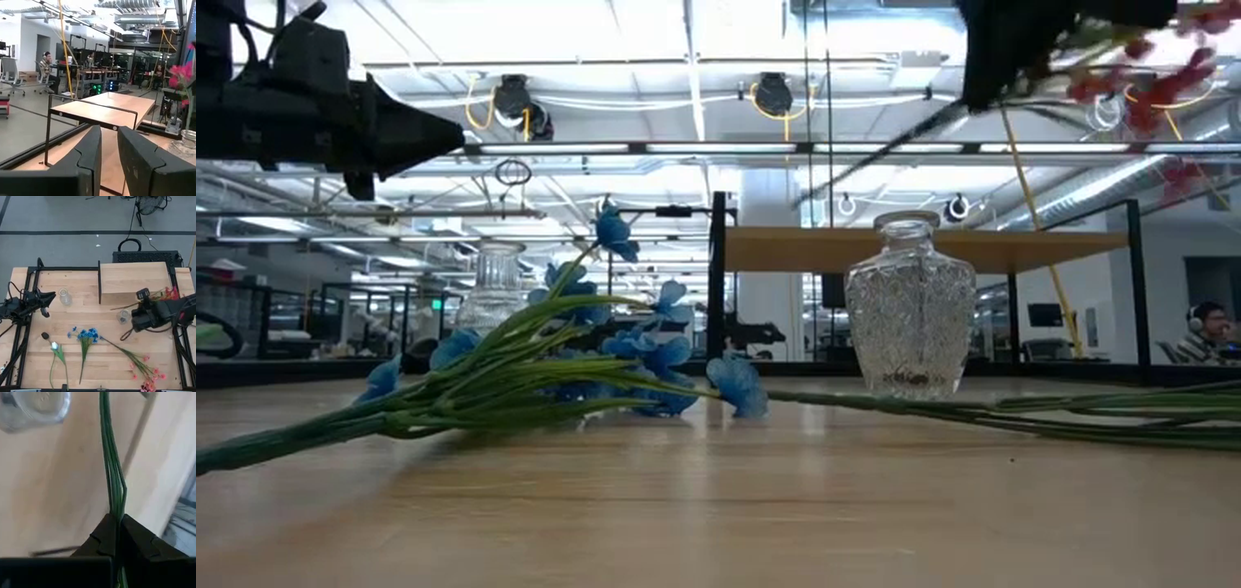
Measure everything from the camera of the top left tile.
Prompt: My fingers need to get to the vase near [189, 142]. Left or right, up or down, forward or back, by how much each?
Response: 0.210 m right, 0.171 m down, 0.243 m forward.

